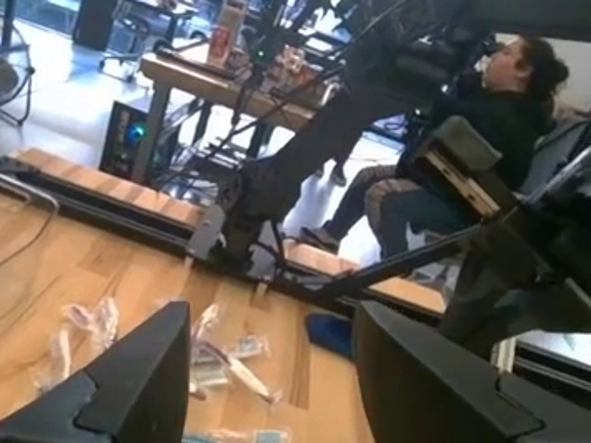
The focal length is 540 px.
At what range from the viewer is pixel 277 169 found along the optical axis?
66.7cm

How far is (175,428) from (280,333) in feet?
1.97

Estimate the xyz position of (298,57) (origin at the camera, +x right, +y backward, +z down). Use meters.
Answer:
(0.007, -2.151, -0.646)

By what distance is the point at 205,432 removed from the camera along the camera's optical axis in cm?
48.8

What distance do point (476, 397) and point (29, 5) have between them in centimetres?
511.0

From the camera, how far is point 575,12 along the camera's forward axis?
0.36 m

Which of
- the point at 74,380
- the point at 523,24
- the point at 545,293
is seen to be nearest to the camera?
the point at 74,380

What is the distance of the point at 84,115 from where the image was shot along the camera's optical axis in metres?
3.68

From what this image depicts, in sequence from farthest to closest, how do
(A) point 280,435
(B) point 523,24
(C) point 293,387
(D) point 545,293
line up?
(C) point 293,387 → (A) point 280,435 → (B) point 523,24 → (D) point 545,293

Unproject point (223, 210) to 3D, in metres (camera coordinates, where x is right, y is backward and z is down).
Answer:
(-0.100, -0.736, -0.015)

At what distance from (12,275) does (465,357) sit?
0.61 m

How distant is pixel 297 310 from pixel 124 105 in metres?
2.15

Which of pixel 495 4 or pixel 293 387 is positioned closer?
pixel 495 4

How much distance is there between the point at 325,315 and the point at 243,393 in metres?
0.22

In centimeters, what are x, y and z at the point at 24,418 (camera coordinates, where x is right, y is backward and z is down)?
(-3.0, -5.6, 2.2)

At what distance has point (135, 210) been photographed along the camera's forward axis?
2.625 feet

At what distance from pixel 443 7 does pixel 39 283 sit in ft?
1.63

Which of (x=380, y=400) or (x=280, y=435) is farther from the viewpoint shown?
(x=280, y=435)

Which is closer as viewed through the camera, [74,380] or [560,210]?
[74,380]

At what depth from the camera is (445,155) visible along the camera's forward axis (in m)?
0.32

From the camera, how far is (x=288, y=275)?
0.78m

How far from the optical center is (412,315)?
32.11 inches

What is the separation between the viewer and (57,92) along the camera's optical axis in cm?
388.6
